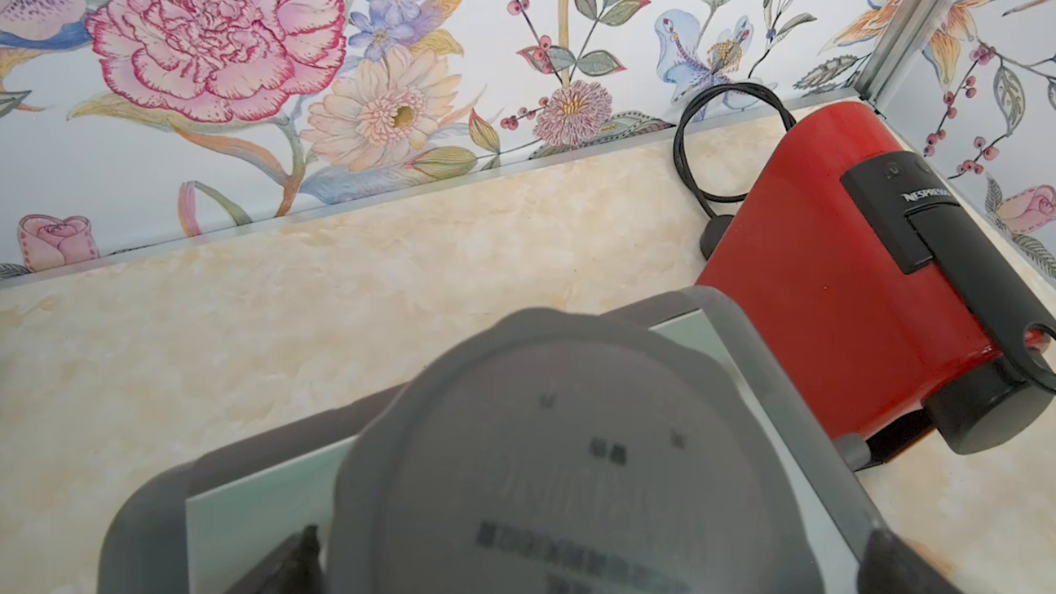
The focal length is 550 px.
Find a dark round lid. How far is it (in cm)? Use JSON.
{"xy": [576, 587], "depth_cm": 6.7}
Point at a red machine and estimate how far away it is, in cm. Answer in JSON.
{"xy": [903, 325], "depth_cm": 29.6}
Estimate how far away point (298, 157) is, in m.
0.472
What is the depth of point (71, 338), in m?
0.396
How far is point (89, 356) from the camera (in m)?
0.391
